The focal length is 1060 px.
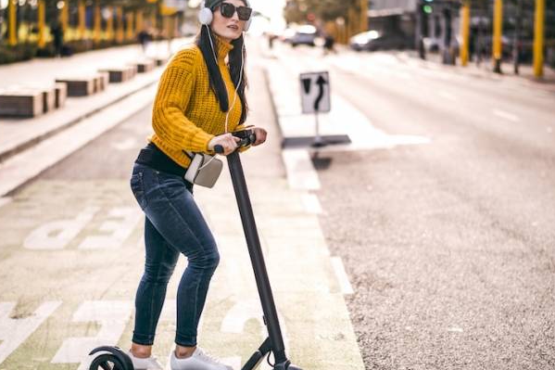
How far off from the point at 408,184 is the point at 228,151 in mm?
8350

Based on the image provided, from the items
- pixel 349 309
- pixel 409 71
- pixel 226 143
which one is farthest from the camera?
pixel 409 71

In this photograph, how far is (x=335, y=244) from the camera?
9016mm

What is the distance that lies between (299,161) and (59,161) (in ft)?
11.0

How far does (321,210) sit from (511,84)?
1100 inches

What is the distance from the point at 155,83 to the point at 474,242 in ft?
85.7

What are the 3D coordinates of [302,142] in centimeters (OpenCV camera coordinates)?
(40, -68, 1691)

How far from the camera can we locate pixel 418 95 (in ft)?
97.6

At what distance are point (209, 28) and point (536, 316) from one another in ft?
10.1

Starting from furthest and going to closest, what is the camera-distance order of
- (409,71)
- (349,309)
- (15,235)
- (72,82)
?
(409,71) > (72,82) > (15,235) > (349,309)

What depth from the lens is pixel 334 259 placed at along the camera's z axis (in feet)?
27.6

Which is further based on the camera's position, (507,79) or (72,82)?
(507,79)

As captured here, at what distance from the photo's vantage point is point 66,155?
50.5 ft

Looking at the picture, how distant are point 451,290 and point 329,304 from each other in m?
0.94

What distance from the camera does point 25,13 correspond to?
67691 millimetres

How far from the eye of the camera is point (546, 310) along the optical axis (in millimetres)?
6764

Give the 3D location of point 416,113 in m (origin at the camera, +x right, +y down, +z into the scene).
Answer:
(3.05, -1.57, 23.22)

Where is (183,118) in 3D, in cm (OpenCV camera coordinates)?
(-41, -29, 458)

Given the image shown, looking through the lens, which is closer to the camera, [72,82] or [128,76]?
[72,82]

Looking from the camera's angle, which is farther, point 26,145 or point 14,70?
point 14,70

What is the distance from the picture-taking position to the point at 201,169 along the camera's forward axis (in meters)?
4.67

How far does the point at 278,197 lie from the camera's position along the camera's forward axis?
11500mm

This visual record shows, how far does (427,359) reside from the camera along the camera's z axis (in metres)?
5.73
